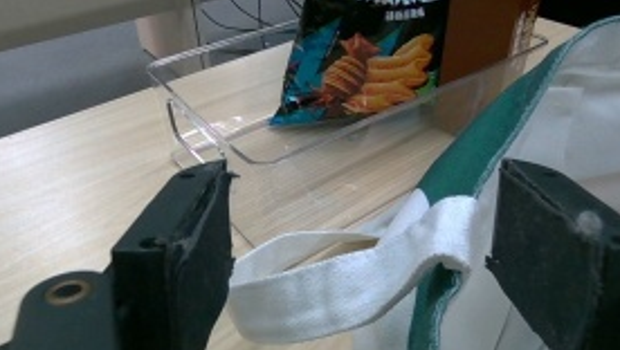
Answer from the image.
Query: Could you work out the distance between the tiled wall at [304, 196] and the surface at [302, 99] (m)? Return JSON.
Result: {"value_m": null}
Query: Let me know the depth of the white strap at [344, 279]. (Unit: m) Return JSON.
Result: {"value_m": 0.112}
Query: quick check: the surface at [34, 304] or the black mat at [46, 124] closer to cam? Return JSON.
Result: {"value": null}
